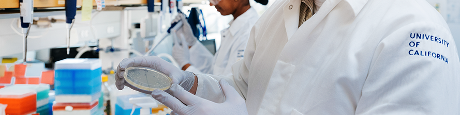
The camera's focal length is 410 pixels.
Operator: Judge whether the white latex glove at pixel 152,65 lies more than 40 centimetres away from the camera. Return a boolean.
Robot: true
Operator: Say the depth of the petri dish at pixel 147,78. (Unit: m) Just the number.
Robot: 0.786
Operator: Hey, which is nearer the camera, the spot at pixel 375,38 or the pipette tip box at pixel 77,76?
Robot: spot at pixel 375,38
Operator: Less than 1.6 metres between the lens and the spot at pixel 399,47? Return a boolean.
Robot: true
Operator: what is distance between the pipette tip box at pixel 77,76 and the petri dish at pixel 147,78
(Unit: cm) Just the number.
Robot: 34.1
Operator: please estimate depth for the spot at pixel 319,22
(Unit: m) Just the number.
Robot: 0.774
